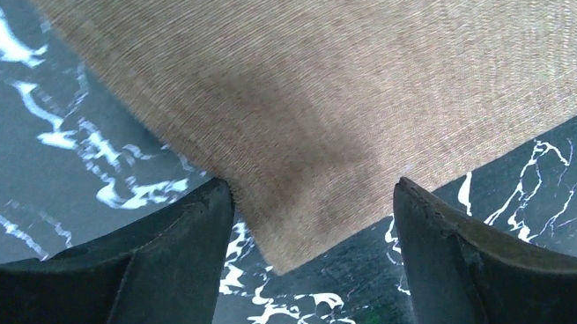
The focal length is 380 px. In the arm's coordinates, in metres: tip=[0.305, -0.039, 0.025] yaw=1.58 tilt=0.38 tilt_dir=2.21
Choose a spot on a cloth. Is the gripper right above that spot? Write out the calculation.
Cloth: at (344, 55)
Going straight down, the gripper lands at: (305, 165)
Gap right in the picture ≈ 0.015 m
Gap up in the picture ≈ 0.047 m
Picture right, in the arm's axes = (cos(yaw), sin(yaw)) = (cos(1.58), sin(1.58)) = (-0.009, 1.000)
Picture up, in the arm's axes = (-sin(yaw), cos(yaw)) = (-1.000, -0.009)
Move = gap right × picture right + gap up × picture up = 0.015 × (-0.009, 1.000) + 0.047 × (-1.000, -0.009) = (-0.047, 0.015) m
New position = tip + move = (0.305, -0.039) + (-0.047, 0.015) = (0.258, -0.024) m
Length of the move = √((-0.047)² + 0.015²) = 0.049 m
Lined up (within 0.02 m)? 0.049 ≥ 0.02, so no
